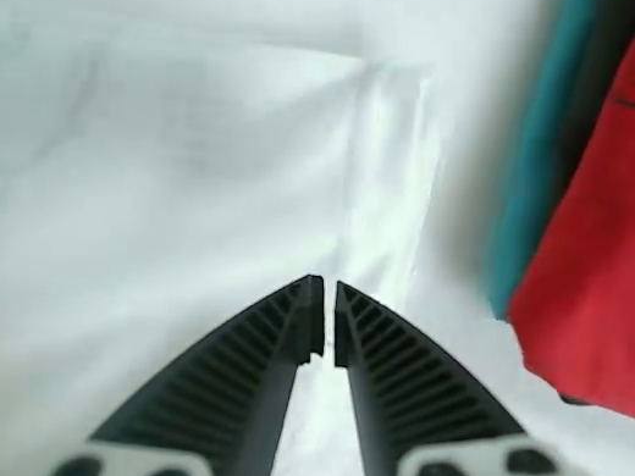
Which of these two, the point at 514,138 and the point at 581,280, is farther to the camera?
the point at 514,138

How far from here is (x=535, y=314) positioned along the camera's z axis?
0.487 feet

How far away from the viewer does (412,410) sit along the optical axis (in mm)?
90

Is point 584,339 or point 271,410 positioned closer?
point 271,410

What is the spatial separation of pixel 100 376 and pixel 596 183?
18.0 centimetres

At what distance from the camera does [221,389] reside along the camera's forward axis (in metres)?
0.10

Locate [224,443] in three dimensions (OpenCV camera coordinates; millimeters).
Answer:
(-14, 31, 85)

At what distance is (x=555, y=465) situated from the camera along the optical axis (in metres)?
0.07

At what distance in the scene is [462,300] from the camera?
0.649ft

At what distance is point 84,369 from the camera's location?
0.21 m

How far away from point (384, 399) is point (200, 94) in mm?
134

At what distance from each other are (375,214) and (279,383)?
0.10 m

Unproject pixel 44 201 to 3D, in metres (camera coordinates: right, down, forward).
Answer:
(-0.095, -0.013, 0.200)

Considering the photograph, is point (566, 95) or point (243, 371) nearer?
point (243, 371)

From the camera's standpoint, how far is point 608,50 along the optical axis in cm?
15.3

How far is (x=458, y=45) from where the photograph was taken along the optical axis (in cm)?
18.2

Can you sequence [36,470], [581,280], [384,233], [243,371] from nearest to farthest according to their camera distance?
[36,470], [243,371], [581,280], [384,233]

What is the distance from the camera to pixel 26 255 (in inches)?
8.02

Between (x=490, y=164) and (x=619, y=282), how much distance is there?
65 millimetres

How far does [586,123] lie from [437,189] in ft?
0.17

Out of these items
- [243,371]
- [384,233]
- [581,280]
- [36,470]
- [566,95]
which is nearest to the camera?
[36,470]

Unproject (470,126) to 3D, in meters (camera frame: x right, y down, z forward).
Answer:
(0.053, -0.039, 0.187)

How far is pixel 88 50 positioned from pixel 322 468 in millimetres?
171
